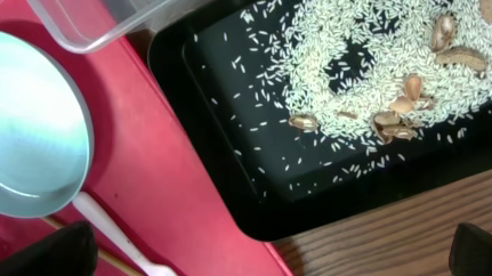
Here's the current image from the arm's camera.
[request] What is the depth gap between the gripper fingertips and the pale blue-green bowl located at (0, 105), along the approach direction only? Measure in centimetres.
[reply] Roughly 24.9 centimetres ahead of the tips.
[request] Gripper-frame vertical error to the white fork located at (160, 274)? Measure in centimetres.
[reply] Shift 23.7 centimetres down.
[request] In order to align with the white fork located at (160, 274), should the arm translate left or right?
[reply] For the white fork located at (160, 274), it's left.
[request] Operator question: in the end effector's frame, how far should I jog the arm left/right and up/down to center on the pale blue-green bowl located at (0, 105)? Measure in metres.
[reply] Move 0.265 metres left and 0.077 metres down.
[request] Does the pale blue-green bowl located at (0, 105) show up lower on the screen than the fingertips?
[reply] No.
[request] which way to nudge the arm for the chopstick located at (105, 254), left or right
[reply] Left, that's it.
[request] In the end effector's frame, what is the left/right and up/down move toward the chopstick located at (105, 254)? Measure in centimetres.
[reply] Move the gripper 17.2 centimetres left and 22.4 centimetres down.
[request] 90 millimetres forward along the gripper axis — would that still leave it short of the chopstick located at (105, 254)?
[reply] Yes
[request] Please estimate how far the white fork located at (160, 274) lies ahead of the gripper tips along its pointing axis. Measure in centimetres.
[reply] Something like 19.2 centimetres.
